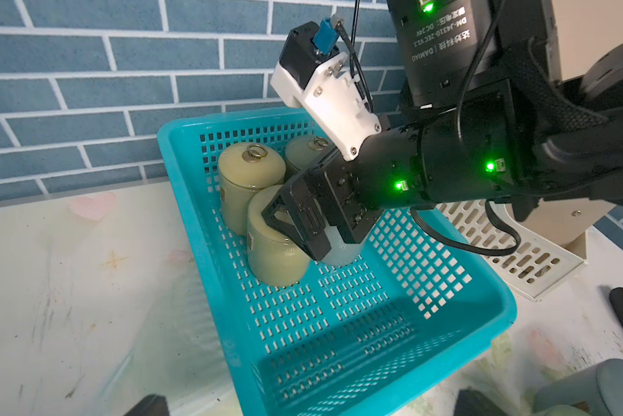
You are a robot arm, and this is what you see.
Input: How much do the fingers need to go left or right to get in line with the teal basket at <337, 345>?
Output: Right: 1.1 inches.
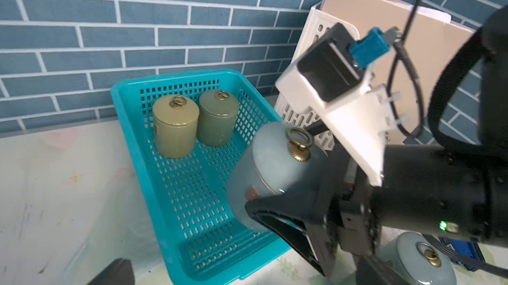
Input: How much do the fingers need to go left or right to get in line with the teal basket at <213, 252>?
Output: Left: 1.8 inches.
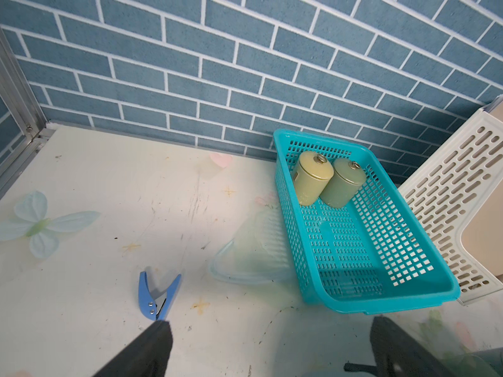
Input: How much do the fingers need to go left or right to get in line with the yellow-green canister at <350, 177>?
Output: Right: 6.7 inches.
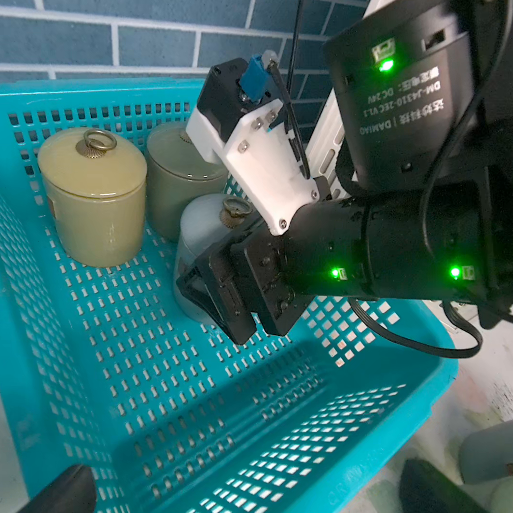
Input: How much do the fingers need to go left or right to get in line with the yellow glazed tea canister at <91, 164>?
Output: Left: 4.7 inches.
